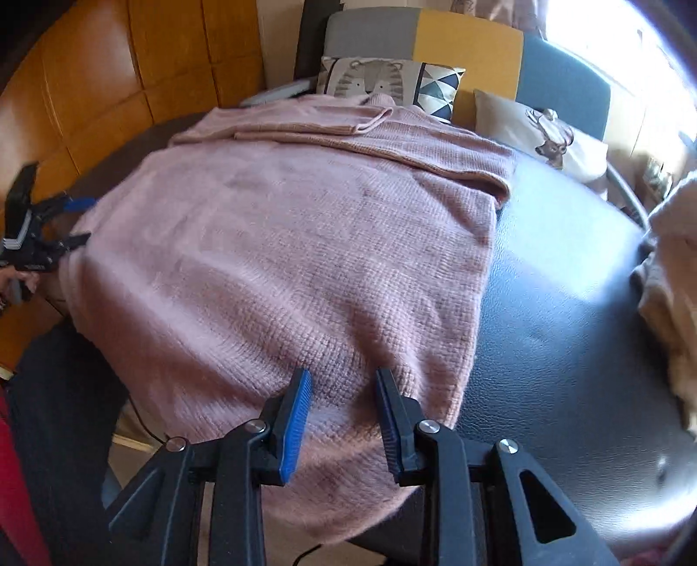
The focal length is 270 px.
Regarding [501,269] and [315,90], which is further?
[315,90]

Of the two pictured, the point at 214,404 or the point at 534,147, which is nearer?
the point at 214,404

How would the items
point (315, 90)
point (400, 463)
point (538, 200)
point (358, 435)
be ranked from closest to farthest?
point (400, 463) → point (358, 435) → point (538, 200) → point (315, 90)

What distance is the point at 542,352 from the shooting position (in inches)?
5.68

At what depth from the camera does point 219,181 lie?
0.23 metres

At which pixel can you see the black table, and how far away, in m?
(566, 278), 0.180 m

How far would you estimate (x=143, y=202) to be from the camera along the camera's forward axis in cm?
23.3

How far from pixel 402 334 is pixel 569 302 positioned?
16.2cm

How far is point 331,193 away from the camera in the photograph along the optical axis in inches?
7.84

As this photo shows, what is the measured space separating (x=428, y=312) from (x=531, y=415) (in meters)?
0.09

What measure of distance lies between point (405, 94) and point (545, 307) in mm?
822

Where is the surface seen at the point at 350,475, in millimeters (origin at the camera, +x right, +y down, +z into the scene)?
(4, 74, 102)

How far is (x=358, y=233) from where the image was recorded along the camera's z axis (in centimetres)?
17.1

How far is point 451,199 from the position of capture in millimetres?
192

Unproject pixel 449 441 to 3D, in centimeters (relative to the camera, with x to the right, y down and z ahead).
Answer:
(3.3, 4.2, 7.2)

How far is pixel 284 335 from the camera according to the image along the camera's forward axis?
135 mm

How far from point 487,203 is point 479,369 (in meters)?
0.14

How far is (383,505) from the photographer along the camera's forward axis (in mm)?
96
